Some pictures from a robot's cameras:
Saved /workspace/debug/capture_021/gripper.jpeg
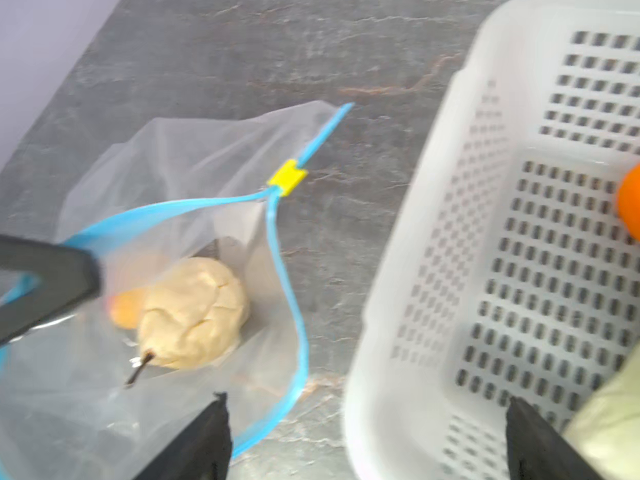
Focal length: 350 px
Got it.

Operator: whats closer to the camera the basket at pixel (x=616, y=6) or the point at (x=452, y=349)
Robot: It looks like the basket at pixel (x=616, y=6) is nearer.
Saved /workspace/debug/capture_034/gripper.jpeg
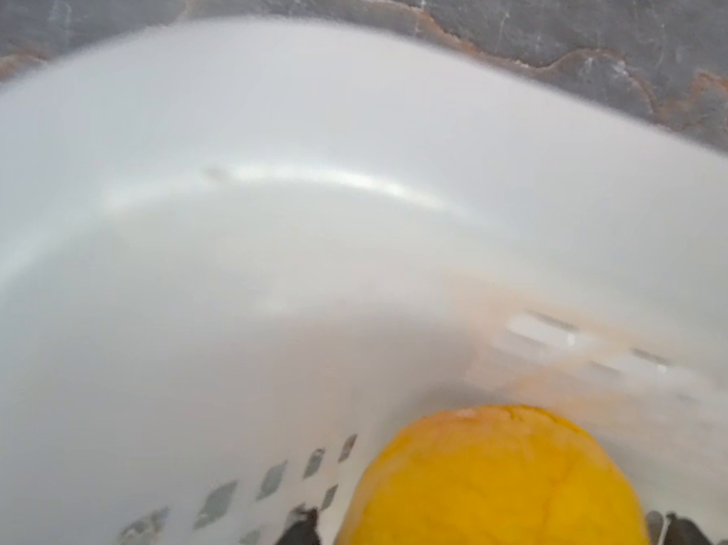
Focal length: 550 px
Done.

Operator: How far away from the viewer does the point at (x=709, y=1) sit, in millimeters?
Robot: Depth: 132 millimetres.
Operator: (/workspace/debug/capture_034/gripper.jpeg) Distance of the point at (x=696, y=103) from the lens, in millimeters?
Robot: Roughly 132 millimetres from the viewpoint.
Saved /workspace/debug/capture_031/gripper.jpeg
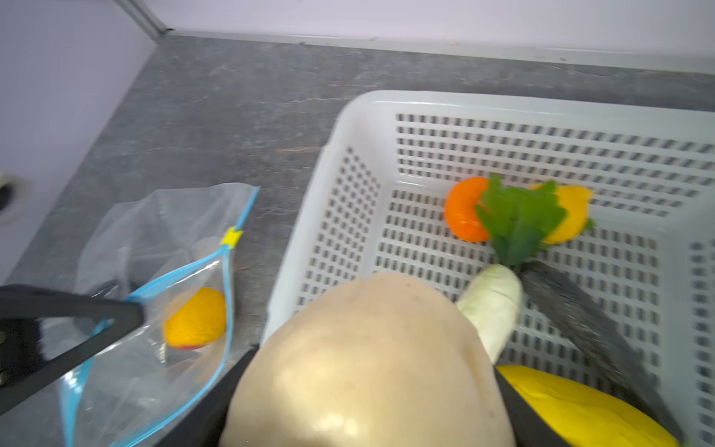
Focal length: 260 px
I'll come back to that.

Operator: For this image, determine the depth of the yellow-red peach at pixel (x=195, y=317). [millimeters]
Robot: The depth is 286 millimetres.
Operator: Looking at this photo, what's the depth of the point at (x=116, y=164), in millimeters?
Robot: The point at (x=116, y=164) sits about 465 millimetres away.
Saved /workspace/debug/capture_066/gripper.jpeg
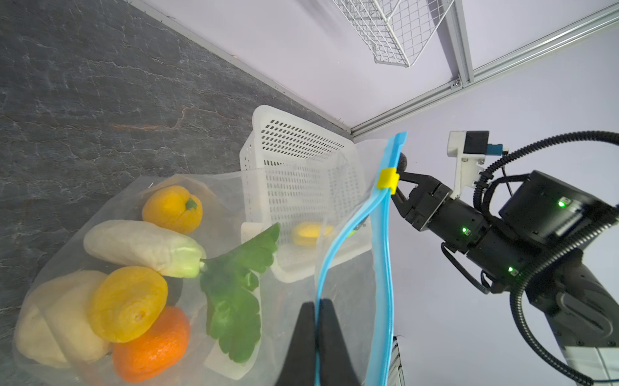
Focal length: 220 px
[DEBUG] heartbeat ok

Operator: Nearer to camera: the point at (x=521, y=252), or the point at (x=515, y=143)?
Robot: the point at (x=521, y=252)
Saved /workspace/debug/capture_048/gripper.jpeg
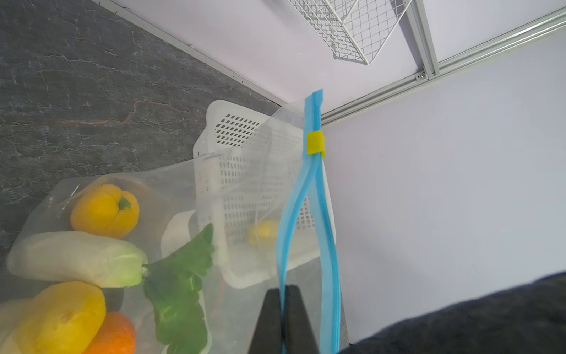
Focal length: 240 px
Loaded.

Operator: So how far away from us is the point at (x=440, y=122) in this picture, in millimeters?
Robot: 711 millimetres, roughly.
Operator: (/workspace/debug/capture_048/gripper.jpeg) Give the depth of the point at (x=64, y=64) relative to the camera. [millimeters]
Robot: Close to 305 millimetres.
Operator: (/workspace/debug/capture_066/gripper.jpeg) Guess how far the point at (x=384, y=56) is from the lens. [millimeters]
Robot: It's about 358 millimetres away.
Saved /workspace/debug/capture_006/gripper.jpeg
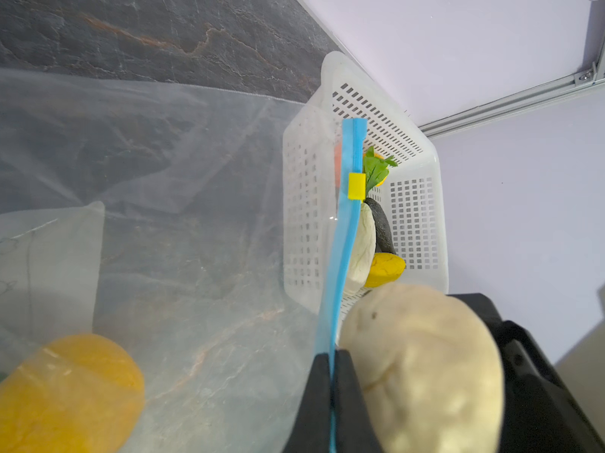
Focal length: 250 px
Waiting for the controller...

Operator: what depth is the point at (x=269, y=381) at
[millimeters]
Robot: It's roughly 282 millimetres from the lens.
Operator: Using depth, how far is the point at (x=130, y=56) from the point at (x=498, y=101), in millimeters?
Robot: It comes to 768 millimetres.
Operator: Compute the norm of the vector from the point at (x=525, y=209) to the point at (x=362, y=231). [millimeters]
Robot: 518 millimetres
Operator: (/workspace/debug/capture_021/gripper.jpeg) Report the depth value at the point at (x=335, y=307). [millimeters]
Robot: The camera is 288 millimetres from the point at (x=335, y=307).
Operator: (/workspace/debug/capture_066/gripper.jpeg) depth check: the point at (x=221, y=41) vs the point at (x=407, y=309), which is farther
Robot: That's the point at (x=407, y=309).
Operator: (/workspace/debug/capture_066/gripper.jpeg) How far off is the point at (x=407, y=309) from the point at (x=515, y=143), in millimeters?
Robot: 580 millimetres or so.
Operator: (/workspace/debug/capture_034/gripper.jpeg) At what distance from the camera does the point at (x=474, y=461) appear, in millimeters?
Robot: Somewhere near 84 millimetres.
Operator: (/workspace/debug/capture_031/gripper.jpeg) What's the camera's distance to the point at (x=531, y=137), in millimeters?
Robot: 214 millimetres or so.
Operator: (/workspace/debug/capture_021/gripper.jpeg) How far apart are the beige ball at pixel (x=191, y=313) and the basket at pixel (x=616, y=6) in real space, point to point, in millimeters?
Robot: About 315 millimetres apart.
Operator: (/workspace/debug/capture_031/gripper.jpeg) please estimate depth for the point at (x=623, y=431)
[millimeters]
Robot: I'd estimate 173 millimetres.
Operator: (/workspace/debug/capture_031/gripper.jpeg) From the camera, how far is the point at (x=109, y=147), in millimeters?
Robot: It's roughly 484 millimetres from the lens.
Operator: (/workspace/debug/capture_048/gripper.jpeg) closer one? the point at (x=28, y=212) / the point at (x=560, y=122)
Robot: The point at (x=28, y=212), it seems.
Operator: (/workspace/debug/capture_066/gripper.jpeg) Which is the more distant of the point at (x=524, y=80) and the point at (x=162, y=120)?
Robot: The point at (x=524, y=80) sits farther back.
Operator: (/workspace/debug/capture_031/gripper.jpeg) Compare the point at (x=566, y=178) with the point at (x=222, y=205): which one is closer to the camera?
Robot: Looks like the point at (x=566, y=178).
